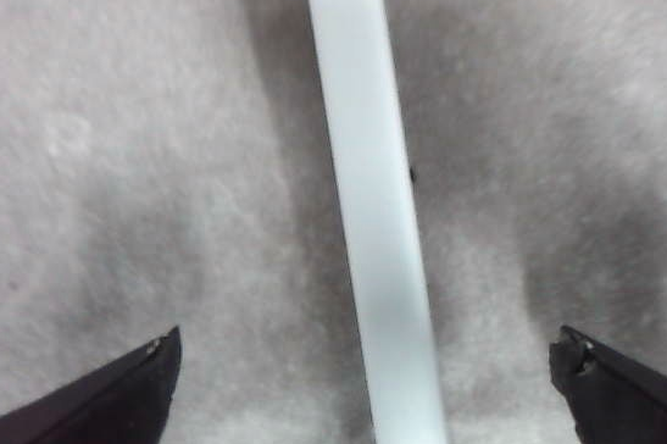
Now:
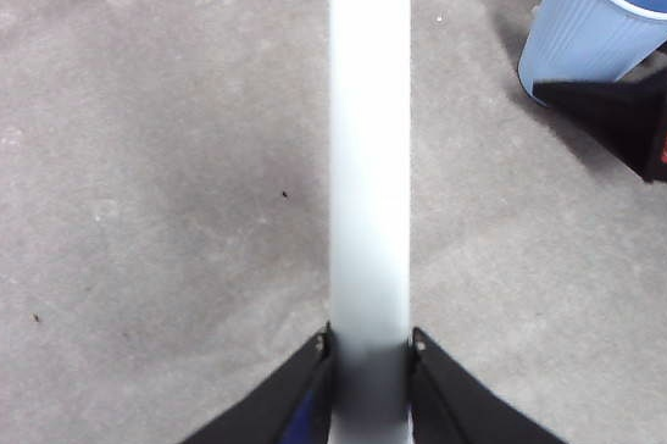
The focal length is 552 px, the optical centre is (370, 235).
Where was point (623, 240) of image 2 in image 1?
out of view
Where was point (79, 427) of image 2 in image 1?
out of view
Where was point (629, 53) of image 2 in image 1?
out of view
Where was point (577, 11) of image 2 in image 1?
out of view
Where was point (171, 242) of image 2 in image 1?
[177, 226]
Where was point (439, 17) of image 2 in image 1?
out of view
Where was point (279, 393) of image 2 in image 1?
on the gripper
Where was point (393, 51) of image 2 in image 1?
moved
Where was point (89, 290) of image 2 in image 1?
[17, 288]
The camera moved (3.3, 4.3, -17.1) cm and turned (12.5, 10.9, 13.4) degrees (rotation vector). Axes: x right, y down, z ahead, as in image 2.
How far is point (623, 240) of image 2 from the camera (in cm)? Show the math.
Same point in image 1: out of view, so can't triangulate
Estimated depth: about 34.8 cm
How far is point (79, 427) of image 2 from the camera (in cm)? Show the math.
Same point in image 1: out of view, so can't triangulate
Estimated depth: about 27.7 cm
